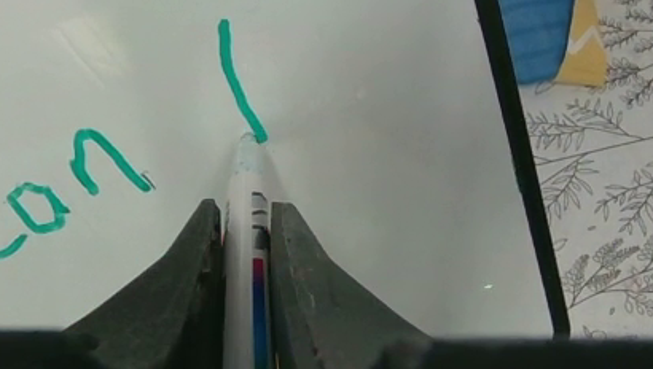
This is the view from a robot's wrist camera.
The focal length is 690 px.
> Estimate how far from the lens the spot at pixel x=497, y=8 is.
18.1 cm
> Compute the depth of the spot at pixel x=402, y=73 in camera coordinates.
19.0 cm
> Judging by depth only, is the spot at pixel x=449, y=75 nearer to the viewer than the spot at pixel x=606, y=322? Answer yes or no.
Yes
> depth of the spot at pixel x=35, y=322
22.9 cm
> Find the depth of the spot at pixel x=628, y=183.
31.3 cm
> Find the depth of the spot at pixel x=583, y=202.
31.3 cm
